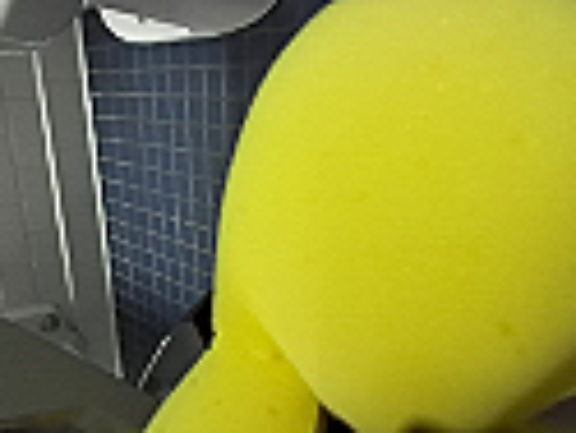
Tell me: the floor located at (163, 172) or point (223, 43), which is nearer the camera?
point (223, 43)
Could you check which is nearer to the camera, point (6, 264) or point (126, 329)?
point (6, 264)
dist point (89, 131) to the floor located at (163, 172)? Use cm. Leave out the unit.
29.9
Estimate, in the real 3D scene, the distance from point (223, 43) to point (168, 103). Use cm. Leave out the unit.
20.0
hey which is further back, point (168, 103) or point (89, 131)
point (89, 131)
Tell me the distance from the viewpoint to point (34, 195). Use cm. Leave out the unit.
96.2
